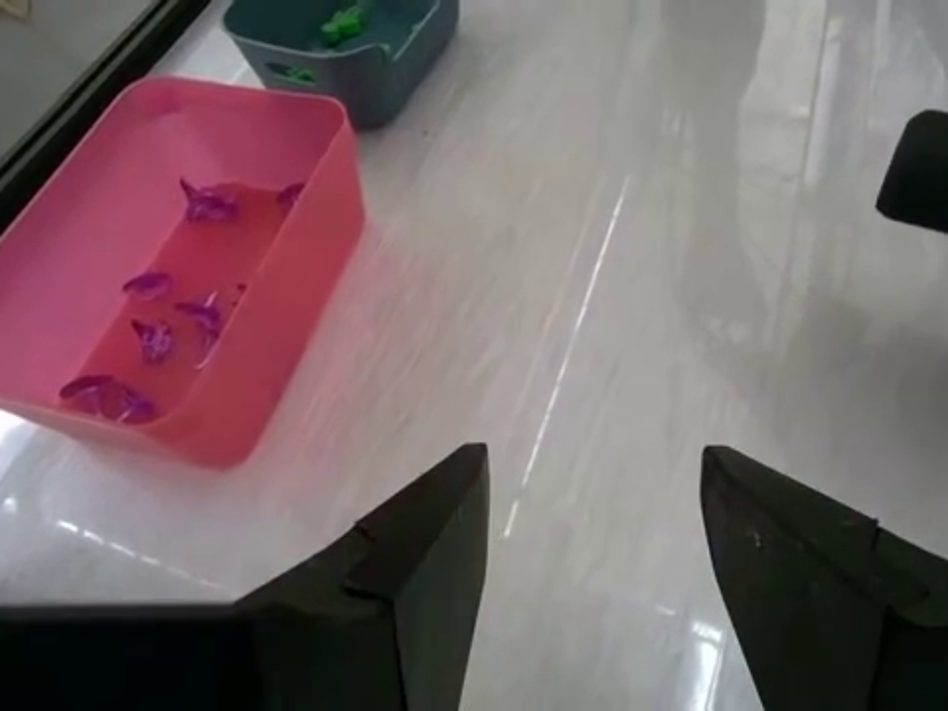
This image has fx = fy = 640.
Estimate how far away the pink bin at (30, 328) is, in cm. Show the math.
Actual size ≈ 13.5 cm
Opposite edges: (38, 193), (310, 329)
Size in pixels = √((310 - 38)² + (329 - 193)²) = 304 px
Depth = focal length · actual size / size in pixels = 640 · 13.5 / 304 = 28.4 cm
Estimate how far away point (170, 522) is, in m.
0.281
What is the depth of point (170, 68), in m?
0.441
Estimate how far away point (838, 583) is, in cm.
6.6
